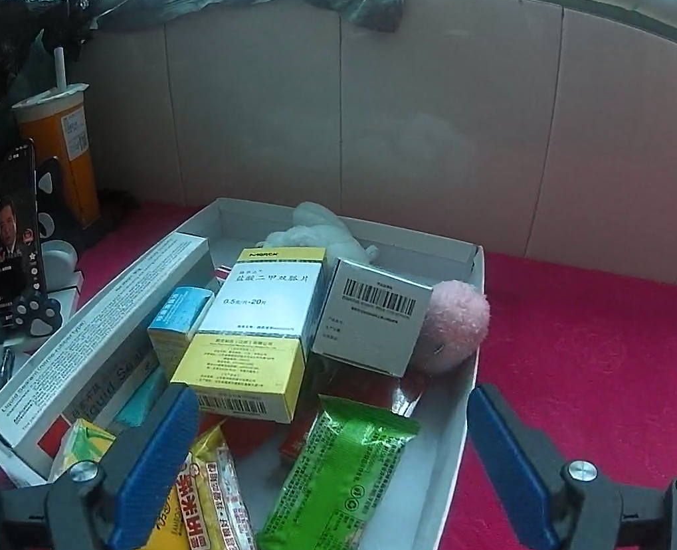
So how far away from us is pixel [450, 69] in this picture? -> 31.9 centimetres.
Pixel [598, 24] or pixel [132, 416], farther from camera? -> Pixel [598, 24].
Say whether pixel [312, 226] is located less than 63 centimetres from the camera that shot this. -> Yes.
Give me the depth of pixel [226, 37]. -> 35.2 centimetres.
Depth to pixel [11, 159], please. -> 25.6 centimetres.
